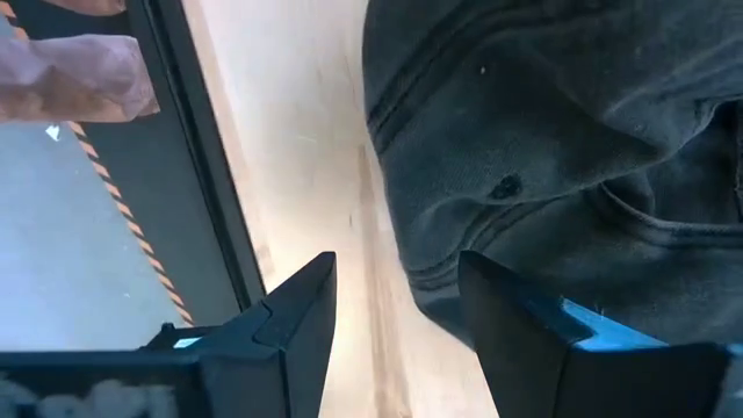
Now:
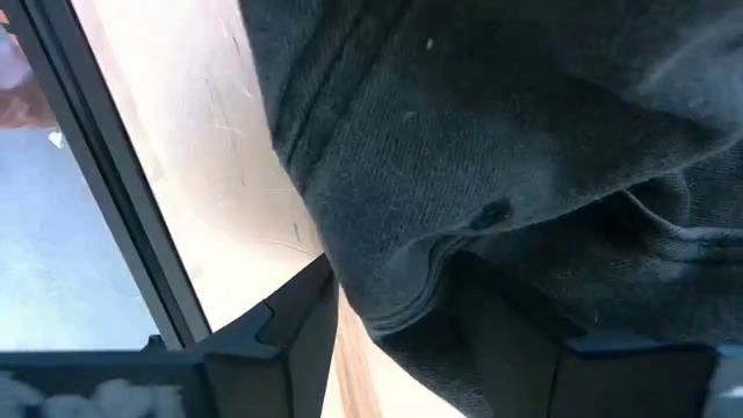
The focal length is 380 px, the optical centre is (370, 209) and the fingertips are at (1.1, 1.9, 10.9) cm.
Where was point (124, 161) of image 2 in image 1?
[217, 164]
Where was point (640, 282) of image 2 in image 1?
[630, 261]
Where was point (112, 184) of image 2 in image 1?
[201, 179]
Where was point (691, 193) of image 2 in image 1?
[654, 189]
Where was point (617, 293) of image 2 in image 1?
[613, 269]
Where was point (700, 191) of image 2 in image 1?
[661, 187]
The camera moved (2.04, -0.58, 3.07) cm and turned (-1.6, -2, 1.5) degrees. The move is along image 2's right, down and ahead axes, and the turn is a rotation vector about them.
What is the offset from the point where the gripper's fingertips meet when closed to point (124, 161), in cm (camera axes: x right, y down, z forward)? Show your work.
Match in image 1: (217, 164)
Lens distortion: small
Without the rotation = (217, 164) rotated by (1.6, 2, -1.5) degrees = (230, 158)
Disparity in x = 230 - 124 = 106 px
Pixels from centre = 230 - 370 = -140 px
Depth = (focal length · move right - pixels from centre · move ahead) / disparity = (380 · 2.04 - (-140) · 3.07) / 106 = (775.2 - (-429.8)) / 106 = 1205 / 106 = 11.4 cm
Right of the camera = (x - centre x) · depth / focal length = (124 - 370) · 11.4 / 380 = -7.4 cm
Down from the camera = (y - centre y) · depth / focal length = (161 - 209) · 11.4 / 380 = -1.4 cm
Offset = (right, down, depth) - fingertips = (-7.4, -1.4, 11.4) - (1.1, 1.9, 10.9) = (-8.5, -3.3, 0.5) cm
Is that point where the fingertips would close? no
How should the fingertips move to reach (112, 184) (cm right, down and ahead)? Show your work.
Match in image 1: (201, 179)
Lens distortion: small
Without the rotation = (201, 179) rotated by (1.6, 2, -1.5) degrees = (215, 173)
Disparity in x = 215 - 112 = 103 px
Pixels from centre = 215 - 370 = -155 px
Depth = (focal length · move right - pixels from centre · move ahead) / disparity = (380 · 2.04 - (-155) · 3.07) / 103 = (775.2 - (-475.85)) / 103 = 1251.05 / 103 = 12.1 cm
Right of the camera ≈ -8.4 cm
Down from the camera ≈ -0.8 cm
Offset = (right, down, depth) - fingertips = (-8.4, -0.8, 12.1) - (1.1, 1.9, 10.9) = (-9.5, -2.7, 1.2) cm
Is that point where the fingertips would close? no
